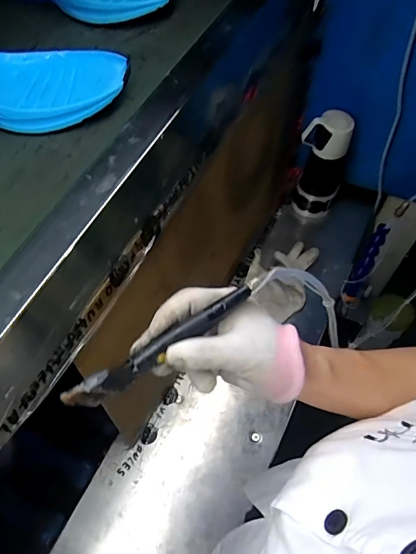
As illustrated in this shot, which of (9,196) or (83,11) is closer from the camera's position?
(9,196)

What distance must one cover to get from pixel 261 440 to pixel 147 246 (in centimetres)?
38.0

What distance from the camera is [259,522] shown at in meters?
0.407

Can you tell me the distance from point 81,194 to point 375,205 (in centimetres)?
77.8

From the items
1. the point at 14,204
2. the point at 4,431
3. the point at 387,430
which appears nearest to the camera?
the point at 387,430

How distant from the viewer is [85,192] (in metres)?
0.373

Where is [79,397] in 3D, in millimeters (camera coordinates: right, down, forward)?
(-84, 79, 263)

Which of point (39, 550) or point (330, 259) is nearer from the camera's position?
point (39, 550)

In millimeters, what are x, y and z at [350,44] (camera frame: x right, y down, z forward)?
(249, -406, 832)

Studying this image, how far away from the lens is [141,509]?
1.918ft

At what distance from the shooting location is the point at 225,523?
0.578m

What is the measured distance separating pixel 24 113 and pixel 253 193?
1.629 ft

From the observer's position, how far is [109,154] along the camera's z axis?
0.405 m

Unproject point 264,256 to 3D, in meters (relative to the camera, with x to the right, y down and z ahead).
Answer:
(0.111, -0.035, 0.864)

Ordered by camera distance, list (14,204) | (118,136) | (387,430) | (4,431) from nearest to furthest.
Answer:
1. (387,430)
2. (4,431)
3. (14,204)
4. (118,136)

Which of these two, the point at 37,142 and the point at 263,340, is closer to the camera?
the point at 263,340

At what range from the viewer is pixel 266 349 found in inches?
12.12

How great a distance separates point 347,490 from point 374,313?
1.963 ft

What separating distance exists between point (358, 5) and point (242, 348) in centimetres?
68.8

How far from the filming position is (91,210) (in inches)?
14.20

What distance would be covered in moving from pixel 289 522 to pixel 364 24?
803 millimetres

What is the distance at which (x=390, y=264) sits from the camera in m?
1.073

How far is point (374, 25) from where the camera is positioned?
793 millimetres
